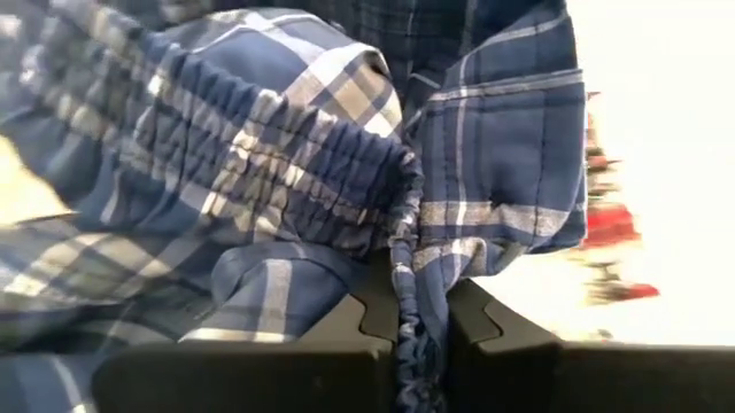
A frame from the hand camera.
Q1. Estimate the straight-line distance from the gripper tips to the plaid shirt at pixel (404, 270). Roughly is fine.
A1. 30 mm

